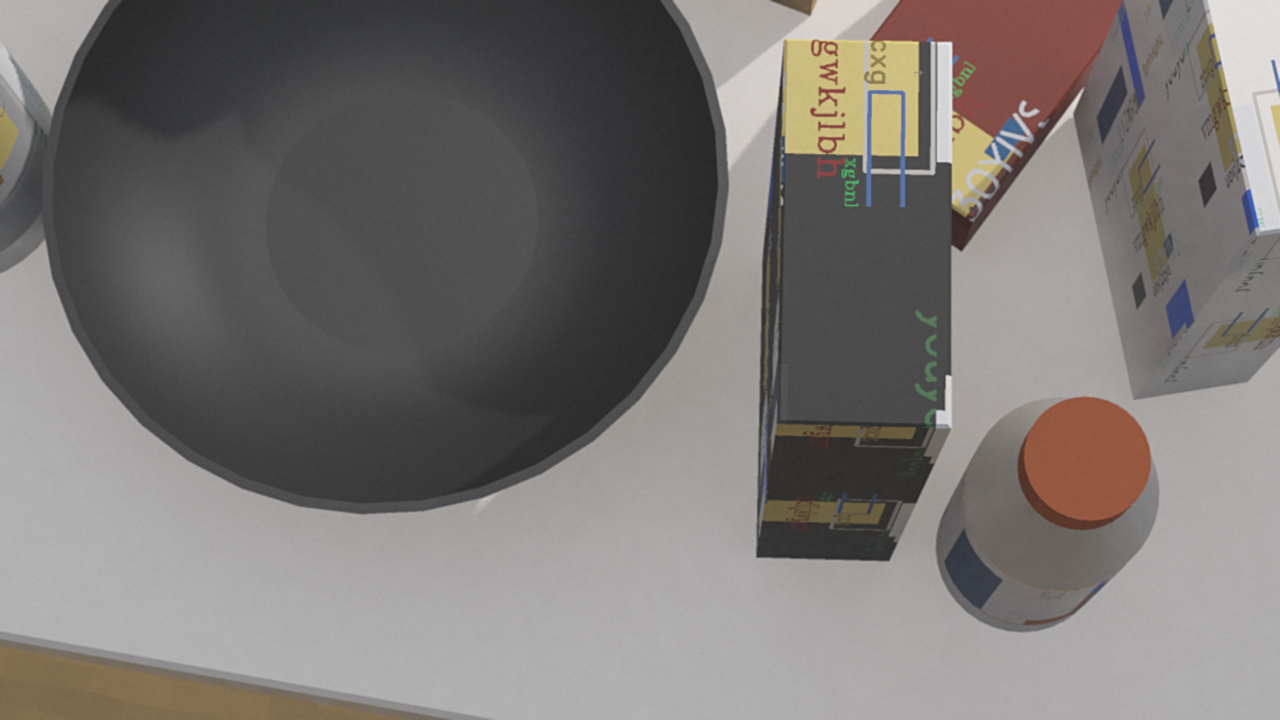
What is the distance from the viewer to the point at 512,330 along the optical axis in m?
0.726

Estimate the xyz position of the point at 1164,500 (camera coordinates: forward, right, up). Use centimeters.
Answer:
(71.4, 15.0, -4.0)

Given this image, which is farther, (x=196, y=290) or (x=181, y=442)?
(x=196, y=290)

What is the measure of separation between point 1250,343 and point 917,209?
0.522 feet

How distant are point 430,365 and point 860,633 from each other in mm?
146

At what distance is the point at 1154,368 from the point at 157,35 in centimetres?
30.0

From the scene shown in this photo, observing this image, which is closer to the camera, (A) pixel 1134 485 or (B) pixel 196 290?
(A) pixel 1134 485

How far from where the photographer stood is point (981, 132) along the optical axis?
710 millimetres

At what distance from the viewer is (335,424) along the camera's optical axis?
71.1cm

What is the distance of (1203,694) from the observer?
70.1cm

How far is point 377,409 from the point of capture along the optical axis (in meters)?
0.717

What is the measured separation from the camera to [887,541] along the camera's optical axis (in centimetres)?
68.0

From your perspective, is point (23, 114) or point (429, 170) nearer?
point (23, 114)

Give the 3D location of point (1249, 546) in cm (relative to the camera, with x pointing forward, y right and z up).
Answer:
(71.1, 17.4, -5.3)

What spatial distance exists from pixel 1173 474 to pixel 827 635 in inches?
4.34

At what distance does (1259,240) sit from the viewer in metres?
0.568

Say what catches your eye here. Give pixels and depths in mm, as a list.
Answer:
- bowl [383,232]: 734 mm
- box [854,296]: 549 mm

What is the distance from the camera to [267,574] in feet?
2.343
